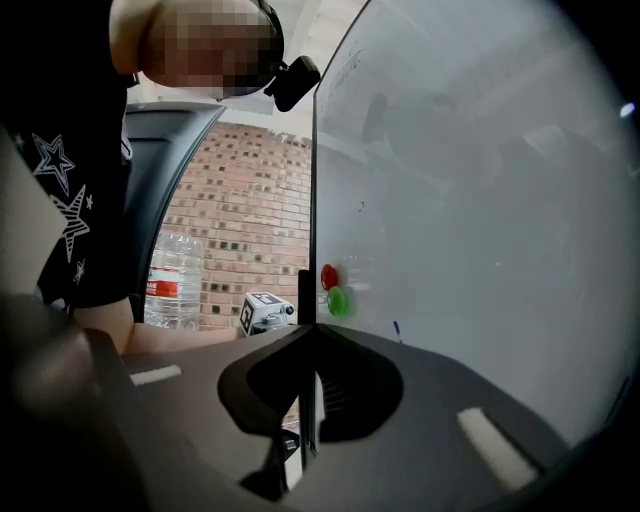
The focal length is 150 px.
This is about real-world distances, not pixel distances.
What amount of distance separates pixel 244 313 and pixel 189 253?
1.389ft

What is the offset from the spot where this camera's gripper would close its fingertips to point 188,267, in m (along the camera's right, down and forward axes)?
(-0.502, 0.010, 0.359)

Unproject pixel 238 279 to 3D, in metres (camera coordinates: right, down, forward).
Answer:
(-0.443, 0.152, 0.736)

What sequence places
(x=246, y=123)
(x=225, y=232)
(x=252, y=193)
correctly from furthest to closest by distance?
(x=246, y=123), (x=252, y=193), (x=225, y=232)

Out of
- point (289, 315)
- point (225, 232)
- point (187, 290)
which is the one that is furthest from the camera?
point (225, 232)

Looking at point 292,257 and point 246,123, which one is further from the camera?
point 246,123

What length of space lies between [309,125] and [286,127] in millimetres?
266

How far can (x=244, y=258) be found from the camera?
30.64 inches

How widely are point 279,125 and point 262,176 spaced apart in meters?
0.684

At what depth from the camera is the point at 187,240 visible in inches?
18.05

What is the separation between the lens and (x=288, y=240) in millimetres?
897

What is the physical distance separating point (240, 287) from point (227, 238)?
0.287 metres

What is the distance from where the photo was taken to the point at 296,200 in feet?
3.264

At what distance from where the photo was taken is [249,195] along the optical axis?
88.7cm

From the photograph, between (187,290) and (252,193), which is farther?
(252,193)

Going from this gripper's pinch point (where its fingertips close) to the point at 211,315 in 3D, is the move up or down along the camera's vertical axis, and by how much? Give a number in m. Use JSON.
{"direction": "down", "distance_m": 0.275}

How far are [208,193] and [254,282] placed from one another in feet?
2.117

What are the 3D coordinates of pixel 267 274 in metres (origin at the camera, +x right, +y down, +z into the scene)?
(-0.299, 0.129, 0.797)

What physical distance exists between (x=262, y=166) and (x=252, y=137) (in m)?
0.367

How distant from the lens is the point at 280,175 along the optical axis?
100.8cm

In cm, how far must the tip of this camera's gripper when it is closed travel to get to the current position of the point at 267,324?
18.6

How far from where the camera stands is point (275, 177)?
3.245 feet

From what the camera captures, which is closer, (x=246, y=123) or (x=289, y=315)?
(x=289, y=315)

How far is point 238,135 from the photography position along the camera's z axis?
0.985 meters

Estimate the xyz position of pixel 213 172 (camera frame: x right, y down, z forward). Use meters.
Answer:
(-0.744, -0.540, 0.838)

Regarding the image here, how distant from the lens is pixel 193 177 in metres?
0.778
